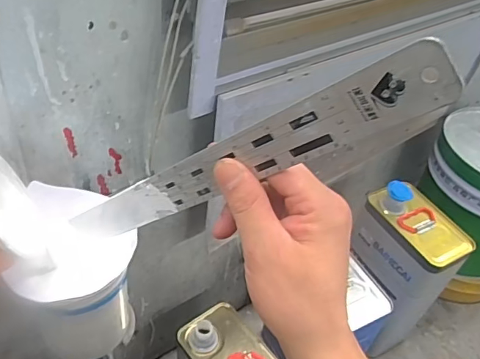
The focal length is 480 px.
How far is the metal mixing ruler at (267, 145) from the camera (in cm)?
30.7
